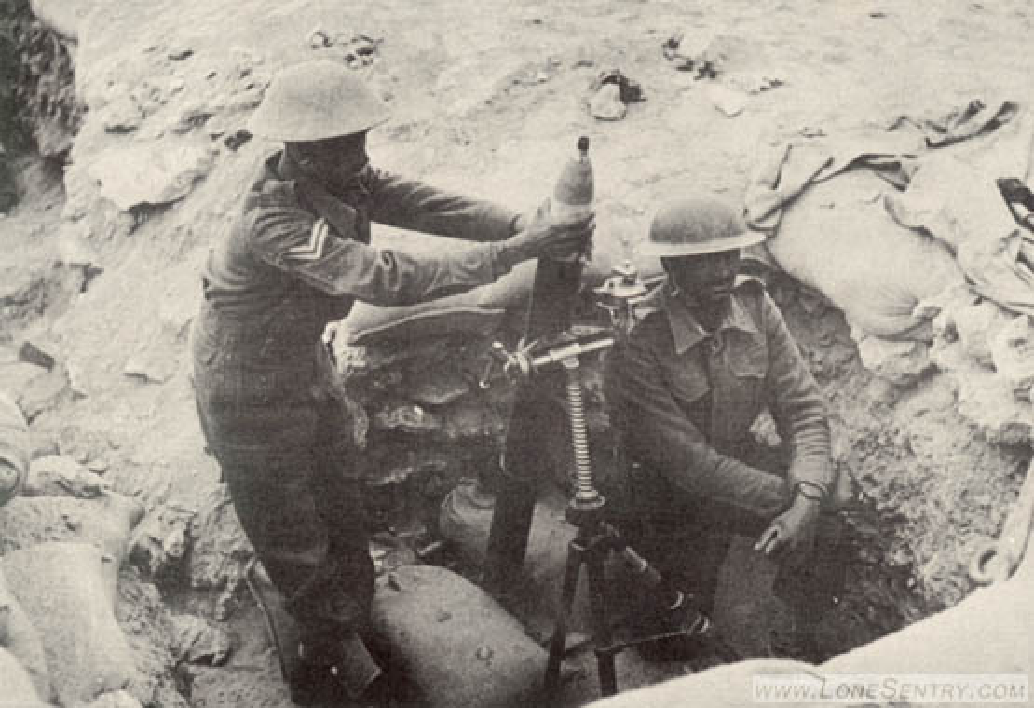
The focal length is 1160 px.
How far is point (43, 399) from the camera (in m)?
5.578
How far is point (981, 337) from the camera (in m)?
4.105
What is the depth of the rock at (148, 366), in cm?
523.0
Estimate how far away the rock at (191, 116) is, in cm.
602.7
